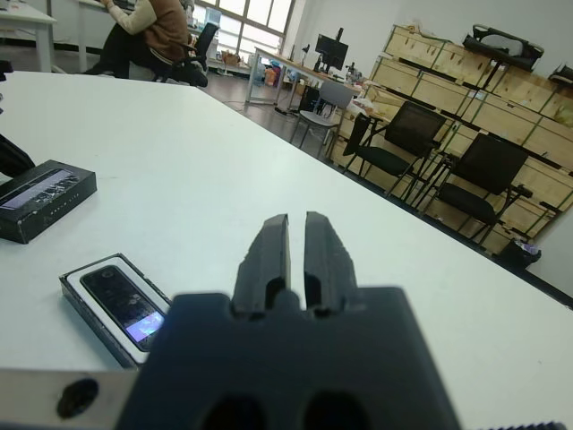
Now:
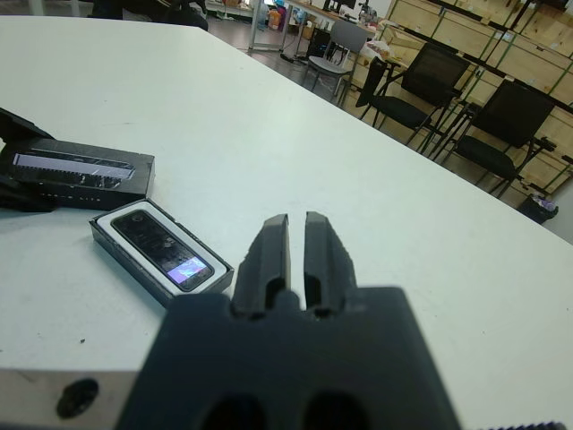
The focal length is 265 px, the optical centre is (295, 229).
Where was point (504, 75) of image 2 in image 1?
[479, 129]
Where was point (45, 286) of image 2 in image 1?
[9, 342]
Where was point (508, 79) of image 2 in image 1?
[482, 132]
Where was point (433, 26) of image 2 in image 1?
[412, 86]
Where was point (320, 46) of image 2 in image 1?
[311, 101]
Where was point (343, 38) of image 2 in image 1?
[331, 95]
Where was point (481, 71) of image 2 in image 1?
[457, 125]
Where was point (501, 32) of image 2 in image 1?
[474, 91]
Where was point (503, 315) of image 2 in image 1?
[473, 370]
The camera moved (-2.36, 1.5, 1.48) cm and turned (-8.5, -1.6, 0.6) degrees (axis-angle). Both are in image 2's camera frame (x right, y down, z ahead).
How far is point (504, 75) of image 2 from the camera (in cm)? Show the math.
Match in image 1: (479, 129)
Lens distortion: small
Without the rotation = (479, 129) rotated by (8.5, 1.6, -0.6) degrees = (503, 76)
Parallax in x = 503 - 504 = -1 px, too small to triangulate
Estimated depth ~ 201.3 cm
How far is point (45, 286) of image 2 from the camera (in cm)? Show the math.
Match in image 1: (9, 342)
Lens distortion: too large to triangulate
Estimated depth ~ 17.6 cm
